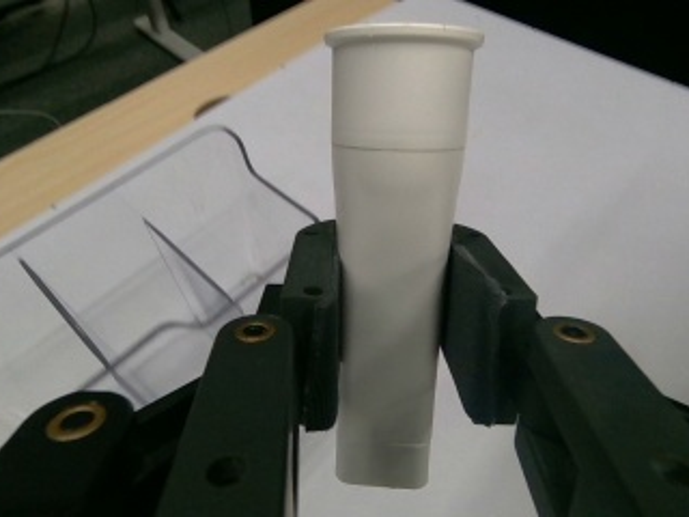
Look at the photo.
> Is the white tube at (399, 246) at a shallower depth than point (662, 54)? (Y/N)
Y
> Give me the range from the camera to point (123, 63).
154.4 cm
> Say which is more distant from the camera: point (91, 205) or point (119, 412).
point (91, 205)
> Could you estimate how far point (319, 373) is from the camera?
8.0 cm
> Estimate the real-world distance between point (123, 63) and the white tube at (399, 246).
175.0 cm
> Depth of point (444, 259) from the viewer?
9.4 cm
